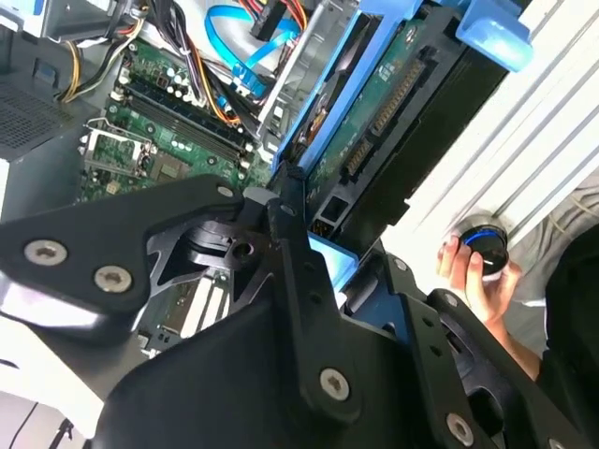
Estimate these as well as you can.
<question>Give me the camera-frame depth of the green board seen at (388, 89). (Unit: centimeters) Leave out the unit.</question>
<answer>11.0</answer>
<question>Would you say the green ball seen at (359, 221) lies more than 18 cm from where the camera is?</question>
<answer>not in this picture</answer>
